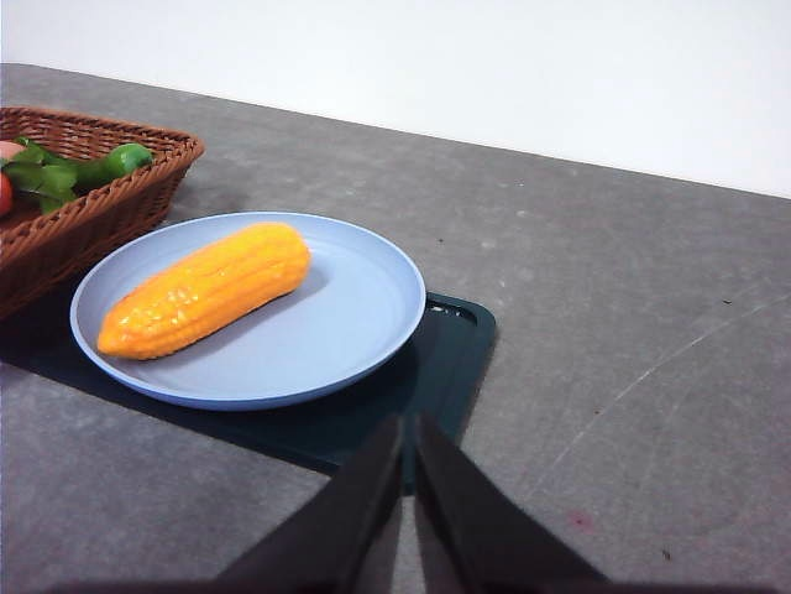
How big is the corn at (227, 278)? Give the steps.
Physical span ≈ 13.2 cm
Opposite edges: (97, 348), (301, 239)
Span in the image = √((301 - 97)² + (348 - 239)²) = 231 px
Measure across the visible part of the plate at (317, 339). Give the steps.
Physical span ≈ 19.0 cm
Opposite edges: (70, 321), (424, 300)
Span in the image = √((424 - 70)² + (321 - 300)²) = 355 px
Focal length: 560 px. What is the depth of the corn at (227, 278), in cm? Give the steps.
Distance = focal length × physical span / span in the image = 560 × 13.2 / 231 = 32.0 cm
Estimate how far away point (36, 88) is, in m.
0.772
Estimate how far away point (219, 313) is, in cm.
31.0
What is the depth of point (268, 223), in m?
0.362
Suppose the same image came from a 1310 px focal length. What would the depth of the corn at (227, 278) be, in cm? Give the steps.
Distance = focal length × physical span / span in the image = 1310 × 13.2 / 231 = 74.9 cm
